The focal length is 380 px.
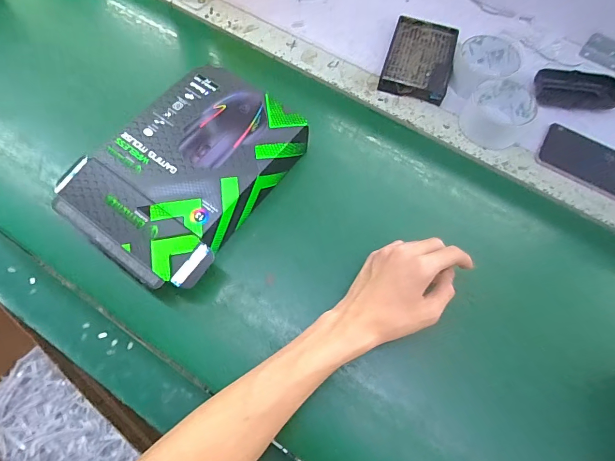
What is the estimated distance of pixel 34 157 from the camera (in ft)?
1.54

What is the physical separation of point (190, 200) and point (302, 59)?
0.29 metres

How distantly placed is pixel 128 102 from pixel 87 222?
20.4 centimetres

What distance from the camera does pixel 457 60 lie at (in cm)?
53.4

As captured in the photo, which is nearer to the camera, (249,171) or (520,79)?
(249,171)

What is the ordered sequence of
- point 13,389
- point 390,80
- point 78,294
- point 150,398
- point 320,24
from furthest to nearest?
point 13,389 > point 320,24 > point 390,80 > point 78,294 > point 150,398

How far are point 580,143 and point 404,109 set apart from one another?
0.22 metres

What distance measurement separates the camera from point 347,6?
1.930 ft

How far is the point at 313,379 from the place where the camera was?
1.085ft

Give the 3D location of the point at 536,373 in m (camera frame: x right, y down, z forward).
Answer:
(0.242, 0.151, 0.402)

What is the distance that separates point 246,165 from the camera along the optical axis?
410 millimetres

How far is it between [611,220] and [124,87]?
649mm

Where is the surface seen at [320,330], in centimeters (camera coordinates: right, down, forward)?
(1.2, 9.1, 34.5)

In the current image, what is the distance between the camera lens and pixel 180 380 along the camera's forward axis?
372mm

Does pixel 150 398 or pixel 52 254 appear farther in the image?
pixel 52 254

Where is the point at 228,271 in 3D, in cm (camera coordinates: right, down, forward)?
(-8.7, 4.5, 41.7)

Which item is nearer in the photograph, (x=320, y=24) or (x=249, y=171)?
(x=249, y=171)

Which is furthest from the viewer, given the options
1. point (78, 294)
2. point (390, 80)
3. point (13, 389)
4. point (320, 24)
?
point (13, 389)

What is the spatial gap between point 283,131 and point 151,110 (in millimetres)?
151

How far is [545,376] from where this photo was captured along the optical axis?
40.0 centimetres

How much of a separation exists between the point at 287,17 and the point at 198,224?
38.6 centimetres

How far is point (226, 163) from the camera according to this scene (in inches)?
16.12

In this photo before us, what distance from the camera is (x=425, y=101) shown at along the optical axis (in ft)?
1.70
